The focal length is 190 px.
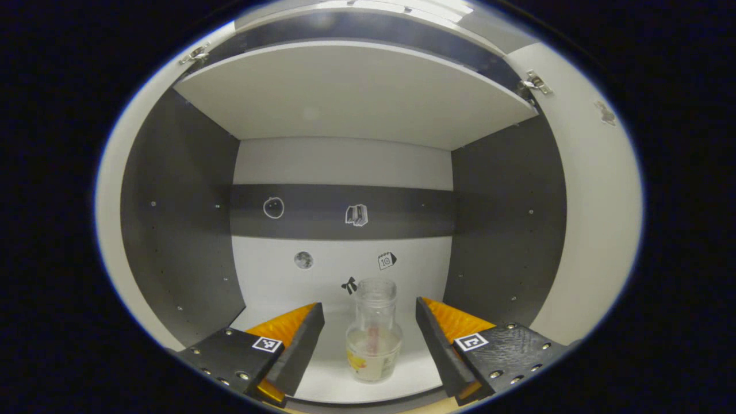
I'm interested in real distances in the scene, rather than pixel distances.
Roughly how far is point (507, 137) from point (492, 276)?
0.292 m

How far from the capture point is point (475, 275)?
316 millimetres

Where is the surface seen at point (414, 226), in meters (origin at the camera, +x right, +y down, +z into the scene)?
(0.106, 0.040, 0.396)

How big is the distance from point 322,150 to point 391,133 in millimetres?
144

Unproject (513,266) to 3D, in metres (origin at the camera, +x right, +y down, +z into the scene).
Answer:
(0.245, 0.107, 0.222)

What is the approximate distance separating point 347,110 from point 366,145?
0.425 feet

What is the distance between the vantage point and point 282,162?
13.04 inches

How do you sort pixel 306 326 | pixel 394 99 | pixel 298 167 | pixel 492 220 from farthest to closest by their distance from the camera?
pixel 298 167 > pixel 492 220 > pixel 394 99 > pixel 306 326

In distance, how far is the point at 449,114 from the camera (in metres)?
0.232

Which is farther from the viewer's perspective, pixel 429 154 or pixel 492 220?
pixel 429 154

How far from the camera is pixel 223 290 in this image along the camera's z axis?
24.3cm

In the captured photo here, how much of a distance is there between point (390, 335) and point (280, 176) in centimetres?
34.9

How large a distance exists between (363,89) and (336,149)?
179mm

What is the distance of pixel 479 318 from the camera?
0.269 meters

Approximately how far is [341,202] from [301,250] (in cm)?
13.6

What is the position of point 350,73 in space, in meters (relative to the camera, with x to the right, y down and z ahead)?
(-0.019, -0.178, 0.155)

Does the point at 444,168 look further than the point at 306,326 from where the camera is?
Yes

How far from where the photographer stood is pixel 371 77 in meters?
0.163

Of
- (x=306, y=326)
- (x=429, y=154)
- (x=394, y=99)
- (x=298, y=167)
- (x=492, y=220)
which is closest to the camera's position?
(x=306, y=326)

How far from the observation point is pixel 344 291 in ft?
1.189

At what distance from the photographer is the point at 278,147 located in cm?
32.8

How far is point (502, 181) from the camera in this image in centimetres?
25.7

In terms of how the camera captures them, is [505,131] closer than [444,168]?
Yes
